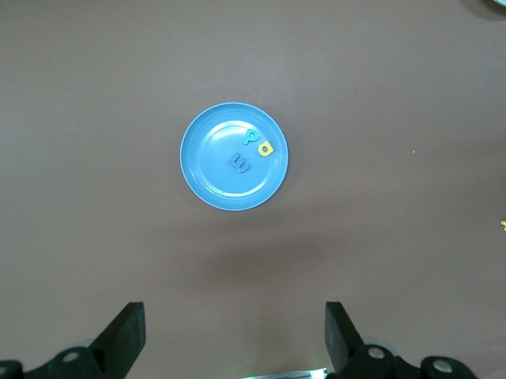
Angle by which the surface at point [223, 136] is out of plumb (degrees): 89
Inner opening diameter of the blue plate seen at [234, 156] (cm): 19
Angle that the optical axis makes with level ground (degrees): 81
